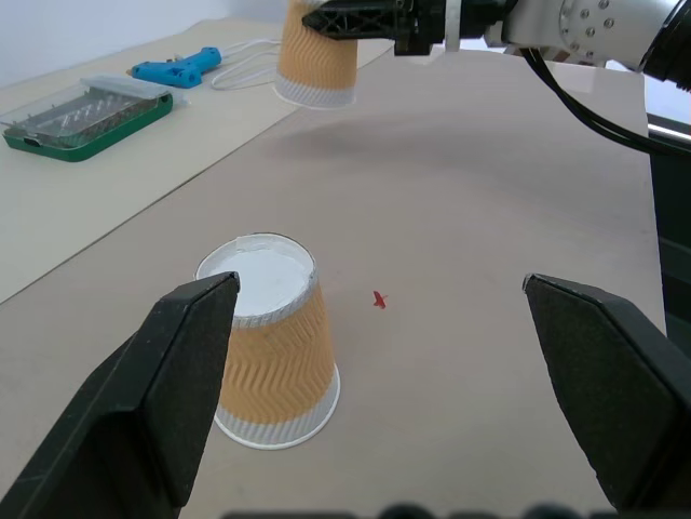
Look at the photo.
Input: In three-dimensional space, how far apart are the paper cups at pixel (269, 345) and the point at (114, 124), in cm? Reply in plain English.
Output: The point at (114, 124) lies at a distance from the paper cups at pixel (269, 345) of about 39.1 cm.
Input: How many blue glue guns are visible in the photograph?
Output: One
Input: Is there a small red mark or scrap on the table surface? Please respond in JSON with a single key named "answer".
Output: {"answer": "yes"}
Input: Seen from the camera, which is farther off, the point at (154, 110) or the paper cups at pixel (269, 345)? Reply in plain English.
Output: Of the point at (154, 110) and the paper cups at pixel (269, 345), the one sitting further away is the point at (154, 110).
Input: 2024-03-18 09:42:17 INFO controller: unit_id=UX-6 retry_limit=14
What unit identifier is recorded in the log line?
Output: UX-6
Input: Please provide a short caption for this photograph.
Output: A robotic workspace is seen from between two black gripper fingers, with items resting on a pale surface.
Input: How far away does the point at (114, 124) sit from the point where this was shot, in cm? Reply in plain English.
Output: The point at (114, 124) lies at roughly 44.3 cm from the camera.
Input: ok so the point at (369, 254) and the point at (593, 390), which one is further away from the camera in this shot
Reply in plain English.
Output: Between the point at (369, 254) and the point at (593, 390), the more distant from the lens is the point at (369, 254).
